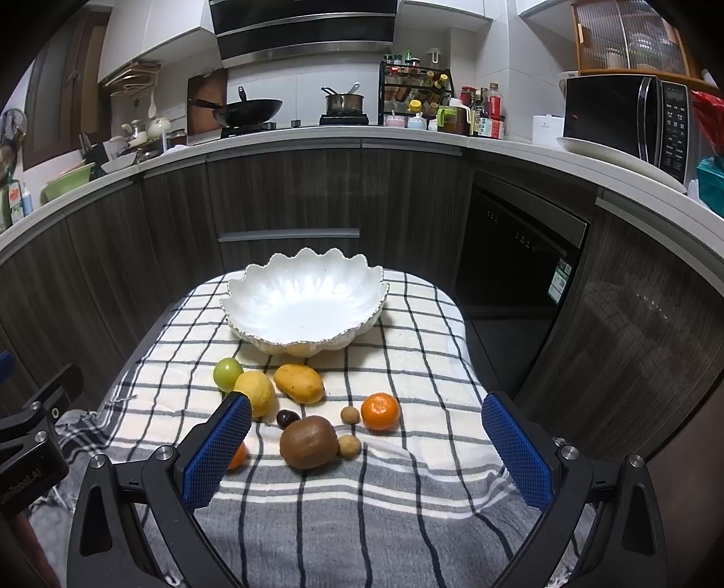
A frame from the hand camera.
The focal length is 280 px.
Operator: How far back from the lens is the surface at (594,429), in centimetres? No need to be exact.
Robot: 32 cm
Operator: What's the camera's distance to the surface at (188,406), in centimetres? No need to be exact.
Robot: 32 cm
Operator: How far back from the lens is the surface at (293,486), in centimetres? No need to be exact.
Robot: 25 cm
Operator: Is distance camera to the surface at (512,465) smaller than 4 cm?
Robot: No
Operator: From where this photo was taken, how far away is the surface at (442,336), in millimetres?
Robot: 461 mm
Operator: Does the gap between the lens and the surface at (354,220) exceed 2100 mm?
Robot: No
